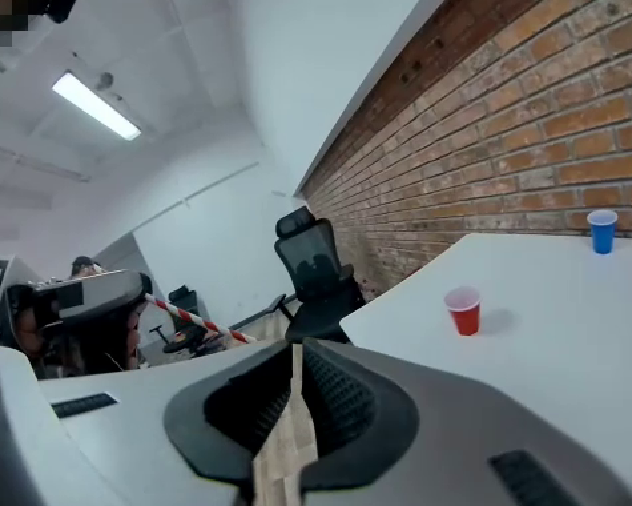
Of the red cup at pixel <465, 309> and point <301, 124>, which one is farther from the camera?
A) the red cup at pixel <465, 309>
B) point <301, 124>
B
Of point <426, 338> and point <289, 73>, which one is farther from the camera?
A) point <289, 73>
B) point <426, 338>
A
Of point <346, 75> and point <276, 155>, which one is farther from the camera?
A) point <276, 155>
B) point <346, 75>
A
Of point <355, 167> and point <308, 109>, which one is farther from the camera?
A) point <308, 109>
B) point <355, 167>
B
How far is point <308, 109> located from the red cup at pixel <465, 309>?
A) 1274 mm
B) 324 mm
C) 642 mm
A
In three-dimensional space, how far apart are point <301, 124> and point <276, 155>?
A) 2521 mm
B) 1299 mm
B
